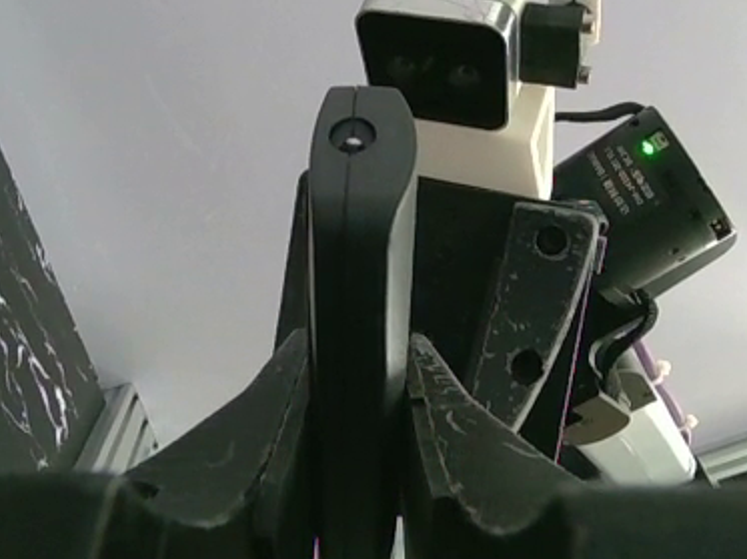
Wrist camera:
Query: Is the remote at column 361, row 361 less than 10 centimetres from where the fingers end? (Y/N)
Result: Y
